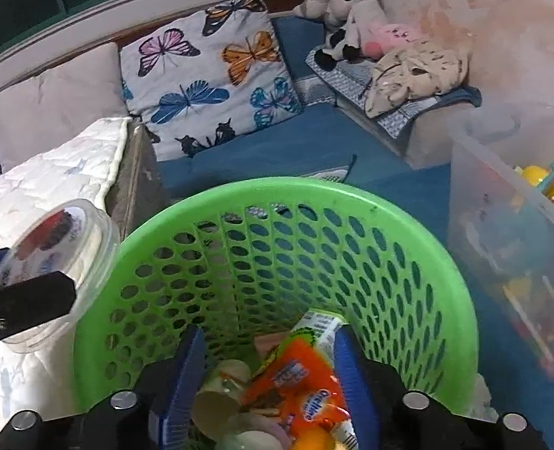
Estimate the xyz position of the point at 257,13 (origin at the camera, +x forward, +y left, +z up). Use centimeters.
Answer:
(106.0, 6.3, 74.1)

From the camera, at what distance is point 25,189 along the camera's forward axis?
45.1cm

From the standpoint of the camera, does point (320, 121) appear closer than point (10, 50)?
Yes

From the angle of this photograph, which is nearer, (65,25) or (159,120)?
(159,120)

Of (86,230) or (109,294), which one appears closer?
(86,230)

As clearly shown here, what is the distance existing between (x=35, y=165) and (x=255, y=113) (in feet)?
2.56

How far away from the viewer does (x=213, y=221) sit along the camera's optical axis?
308mm

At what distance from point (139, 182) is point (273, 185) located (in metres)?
0.21

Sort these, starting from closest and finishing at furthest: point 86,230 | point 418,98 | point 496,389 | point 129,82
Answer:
point 86,230
point 496,389
point 418,98
point 129,82

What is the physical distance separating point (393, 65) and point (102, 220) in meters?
0.90

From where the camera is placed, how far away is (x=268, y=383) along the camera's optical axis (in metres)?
0.28

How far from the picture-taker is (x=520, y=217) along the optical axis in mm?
391

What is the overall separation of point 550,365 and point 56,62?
80.73 inches

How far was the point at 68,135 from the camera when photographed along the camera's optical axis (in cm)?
102.9

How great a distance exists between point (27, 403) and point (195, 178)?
0.87 m

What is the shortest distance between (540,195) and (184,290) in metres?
0.41

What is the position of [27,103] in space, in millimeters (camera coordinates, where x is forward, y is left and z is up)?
(985, 911, 466)

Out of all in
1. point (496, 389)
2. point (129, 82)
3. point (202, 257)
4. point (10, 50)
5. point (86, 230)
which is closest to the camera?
point (86, 230)

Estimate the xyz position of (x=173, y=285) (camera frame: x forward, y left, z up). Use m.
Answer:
(0.303, 0.094, -0.054)

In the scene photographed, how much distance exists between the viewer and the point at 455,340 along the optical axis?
189 mm

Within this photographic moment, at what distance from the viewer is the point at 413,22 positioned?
36.12 inches

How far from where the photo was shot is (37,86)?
0.99 m

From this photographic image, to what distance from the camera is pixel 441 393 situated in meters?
0.17
